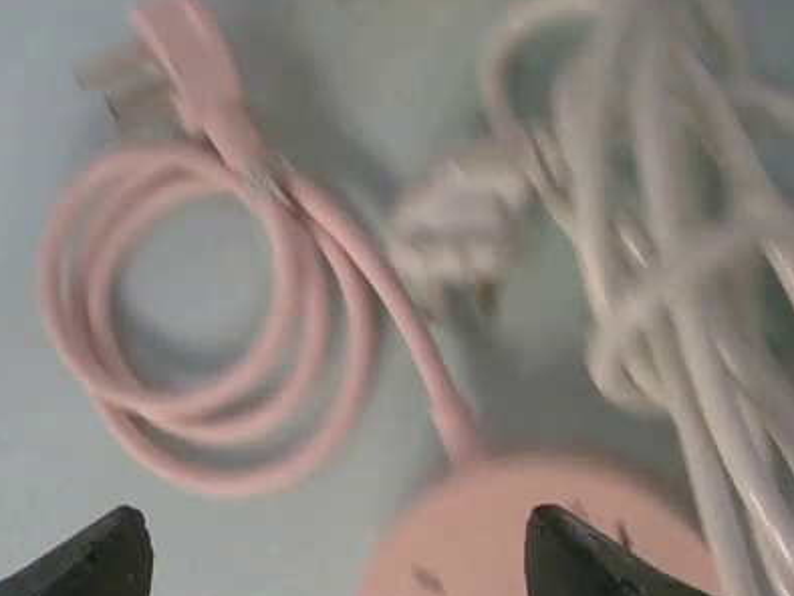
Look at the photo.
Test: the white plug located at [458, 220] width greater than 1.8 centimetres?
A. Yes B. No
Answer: A
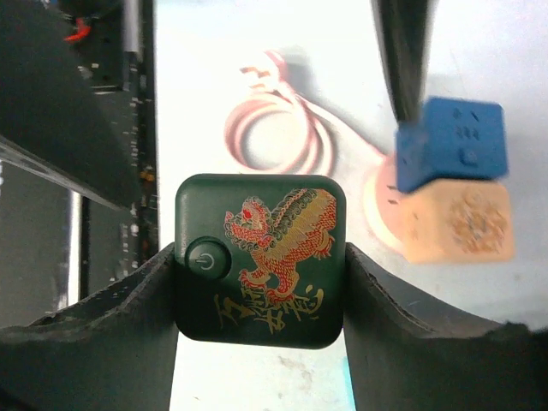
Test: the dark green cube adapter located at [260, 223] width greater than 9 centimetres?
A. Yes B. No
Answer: B
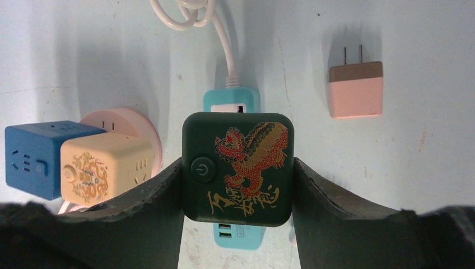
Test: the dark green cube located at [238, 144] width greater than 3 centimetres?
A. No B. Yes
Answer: B
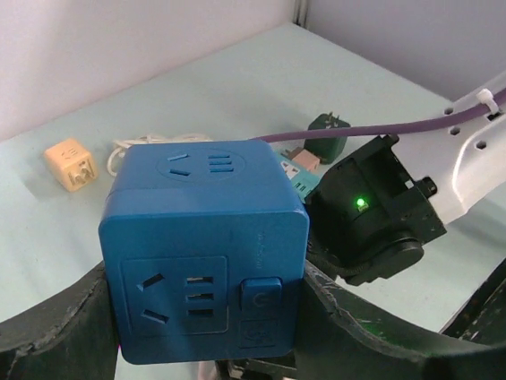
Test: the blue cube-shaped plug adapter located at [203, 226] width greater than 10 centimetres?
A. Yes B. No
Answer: B
